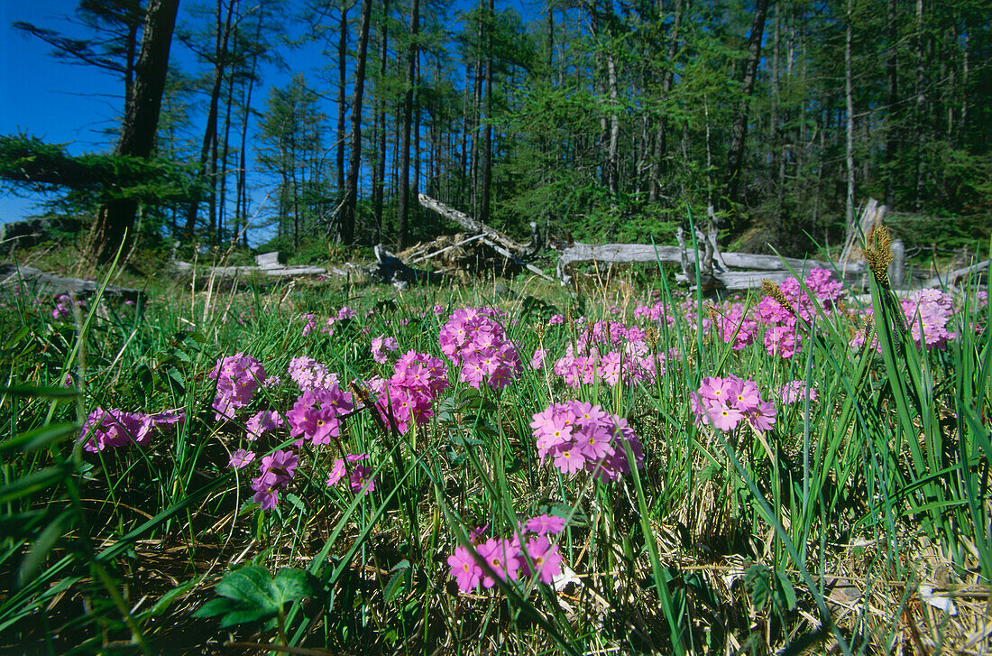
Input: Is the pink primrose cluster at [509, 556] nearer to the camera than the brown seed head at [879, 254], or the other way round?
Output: The pink primrose cluster.
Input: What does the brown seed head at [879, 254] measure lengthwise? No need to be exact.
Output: 33 millimetres.
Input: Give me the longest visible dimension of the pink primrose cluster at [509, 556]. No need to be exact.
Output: 55 millimetres.
